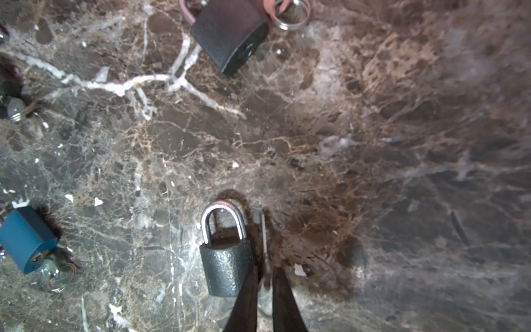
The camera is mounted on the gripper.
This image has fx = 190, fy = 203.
From the end effector fingertips to the black padlock at (227, 267) it is 20 mm.
Measured from the camera, the key at (263, 230) is 110 mm away.
The gripper is lined up with the key at (263, 230) once it moves 1 mm to the right and 9 mm up.
